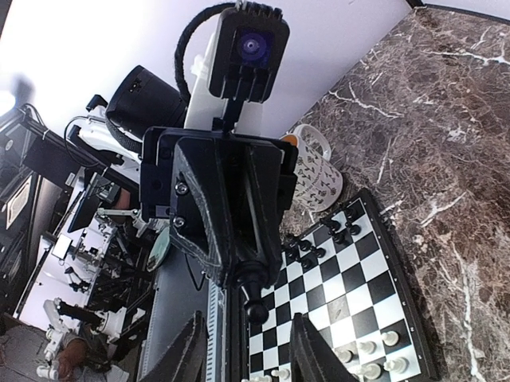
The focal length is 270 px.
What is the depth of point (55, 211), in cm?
389.8
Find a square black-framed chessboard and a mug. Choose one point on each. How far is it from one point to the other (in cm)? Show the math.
Square black-framed chessboard: at (353, 294), depth ≈ 30.5 cm
Mug: at (319, 185), depth ≈ 41.5 cm
Offset across the image ≈ 13.9 cm
Depth offset = 41.5 − 30.5 = 11.0 cm
Straight-line distance = √(offset across the image² + depth offset²) = √(13.9² + 11.0²) = 17.7 cm
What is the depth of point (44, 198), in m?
3.801
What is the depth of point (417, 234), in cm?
28.8
